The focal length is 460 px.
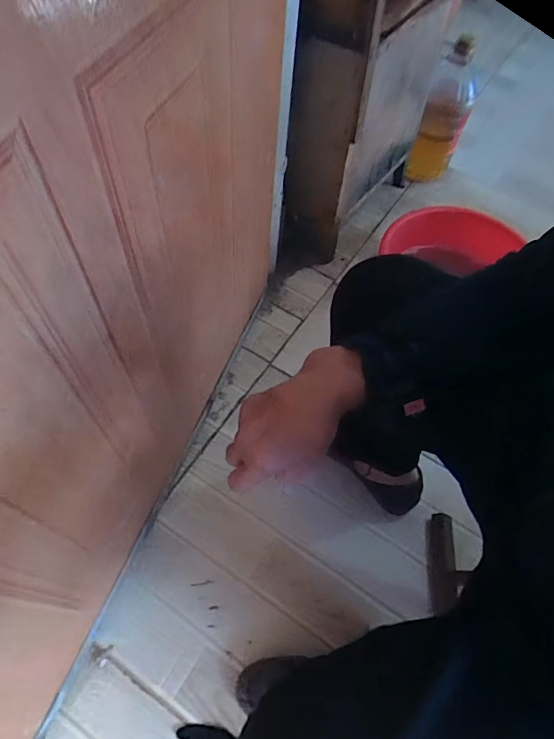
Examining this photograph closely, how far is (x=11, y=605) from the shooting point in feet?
1.497

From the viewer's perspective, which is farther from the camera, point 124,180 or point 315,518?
point 315,518

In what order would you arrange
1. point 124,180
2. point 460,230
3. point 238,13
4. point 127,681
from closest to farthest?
point 124,180 < point 238,13 < point 127,681 < point 460,230

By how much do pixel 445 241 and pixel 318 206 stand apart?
348 millimetres

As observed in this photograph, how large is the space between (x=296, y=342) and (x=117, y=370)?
609mm

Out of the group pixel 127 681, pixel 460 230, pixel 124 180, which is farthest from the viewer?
pixel 460 230

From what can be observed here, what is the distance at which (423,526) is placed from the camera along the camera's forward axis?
872 mm

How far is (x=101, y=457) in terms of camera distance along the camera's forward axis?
53.4 centimetres

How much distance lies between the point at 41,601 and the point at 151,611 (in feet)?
1.014

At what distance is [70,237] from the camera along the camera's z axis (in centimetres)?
35.4

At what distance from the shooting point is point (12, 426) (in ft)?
1.180

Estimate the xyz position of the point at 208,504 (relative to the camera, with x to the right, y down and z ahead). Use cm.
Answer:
(-12.8, 25.4, 87.2)

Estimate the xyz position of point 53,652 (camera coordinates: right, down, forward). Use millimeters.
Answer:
(-287, 364, 596)

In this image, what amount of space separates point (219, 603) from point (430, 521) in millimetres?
410

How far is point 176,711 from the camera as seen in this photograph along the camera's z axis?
0.713 meters

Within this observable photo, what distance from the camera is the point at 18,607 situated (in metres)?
0.474

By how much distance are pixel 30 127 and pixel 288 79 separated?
56.9 centimetres

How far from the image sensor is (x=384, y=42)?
2.494 ft

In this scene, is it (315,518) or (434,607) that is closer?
(434,607)

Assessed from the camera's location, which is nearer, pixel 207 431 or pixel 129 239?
pixel 129 239

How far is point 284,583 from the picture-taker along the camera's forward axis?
812 millimetres

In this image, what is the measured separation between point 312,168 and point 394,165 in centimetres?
39.0

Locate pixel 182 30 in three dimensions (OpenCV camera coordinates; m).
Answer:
(-0.081, -0.292, 0.401)
